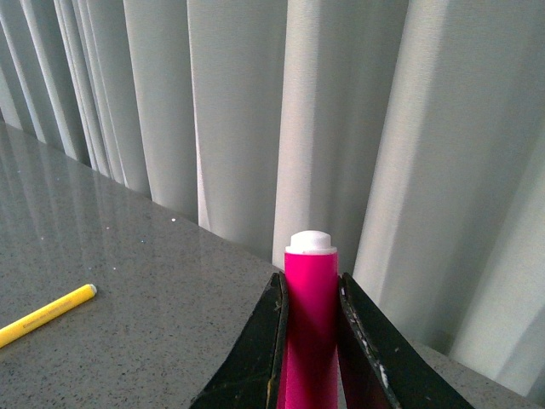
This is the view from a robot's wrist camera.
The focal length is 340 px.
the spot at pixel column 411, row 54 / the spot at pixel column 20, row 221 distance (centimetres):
59.6
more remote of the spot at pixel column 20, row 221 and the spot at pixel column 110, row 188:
spot at pixel column 110, row 188
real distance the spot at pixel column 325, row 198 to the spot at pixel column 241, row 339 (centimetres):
33.3
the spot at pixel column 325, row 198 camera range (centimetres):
39.5
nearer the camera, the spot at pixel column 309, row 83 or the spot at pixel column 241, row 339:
spot at pixel column 241, row 339
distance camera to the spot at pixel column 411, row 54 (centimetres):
25.2
